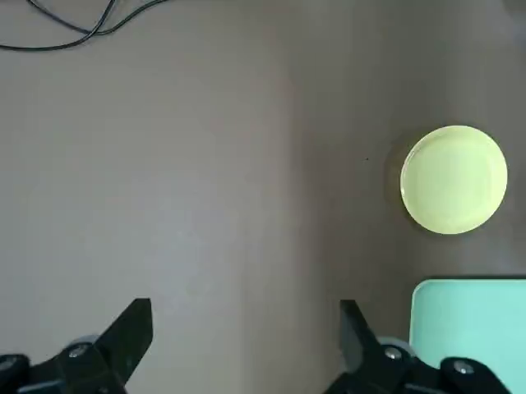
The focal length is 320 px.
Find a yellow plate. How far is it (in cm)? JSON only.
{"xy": [454, 180], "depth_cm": 55.5}
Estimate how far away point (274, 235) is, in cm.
56.1
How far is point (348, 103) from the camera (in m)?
0.541
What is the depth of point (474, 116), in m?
0.548
